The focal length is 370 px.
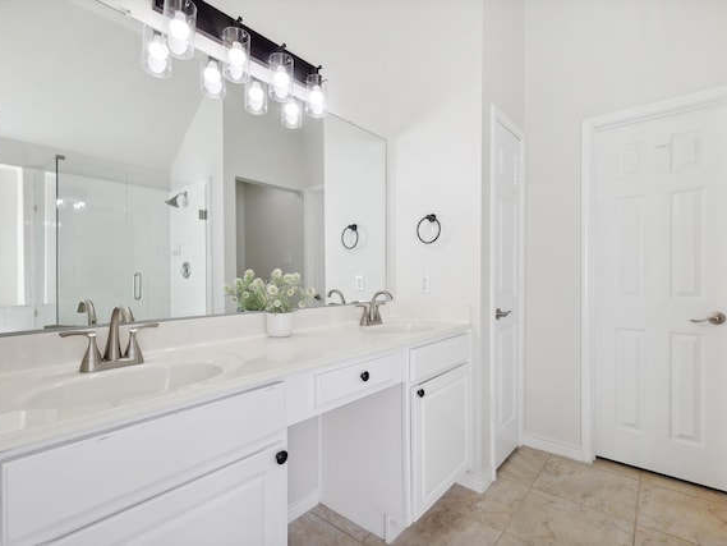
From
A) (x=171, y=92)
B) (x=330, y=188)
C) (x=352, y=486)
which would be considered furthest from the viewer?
(x=330, y=188)

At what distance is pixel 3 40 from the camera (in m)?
0.99

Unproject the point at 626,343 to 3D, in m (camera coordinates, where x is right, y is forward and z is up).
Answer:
(1.54, 2.19, -0.41)

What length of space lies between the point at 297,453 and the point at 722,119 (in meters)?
2.68

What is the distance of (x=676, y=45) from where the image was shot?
6.52 feet

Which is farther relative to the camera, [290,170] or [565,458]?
[565,458]

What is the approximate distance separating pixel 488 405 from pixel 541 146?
64.7 inches

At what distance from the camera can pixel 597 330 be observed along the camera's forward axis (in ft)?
7.45

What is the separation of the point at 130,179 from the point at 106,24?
492 mm

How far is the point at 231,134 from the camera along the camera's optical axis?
5.13 feet

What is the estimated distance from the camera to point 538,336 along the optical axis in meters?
2.41

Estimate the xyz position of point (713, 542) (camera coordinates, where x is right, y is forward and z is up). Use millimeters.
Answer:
(1475, 1583, -1137)

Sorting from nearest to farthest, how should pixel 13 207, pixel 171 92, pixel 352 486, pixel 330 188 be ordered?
pixel 13 207 < pixel 171 92 < pixel 352 486 < pixel 330 188

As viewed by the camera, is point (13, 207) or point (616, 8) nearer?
point (13, 207)

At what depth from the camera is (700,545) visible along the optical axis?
1.57 metres

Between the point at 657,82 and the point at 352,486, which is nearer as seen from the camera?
the point at 352,486

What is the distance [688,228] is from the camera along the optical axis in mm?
1995

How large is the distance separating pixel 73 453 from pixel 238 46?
147cm

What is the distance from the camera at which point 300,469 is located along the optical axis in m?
1.78

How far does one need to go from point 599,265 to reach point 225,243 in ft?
6.98

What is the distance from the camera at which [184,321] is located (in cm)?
134

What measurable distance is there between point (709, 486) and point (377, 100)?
9.08ft

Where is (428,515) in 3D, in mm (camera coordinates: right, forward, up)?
(308, 1764, -1152)
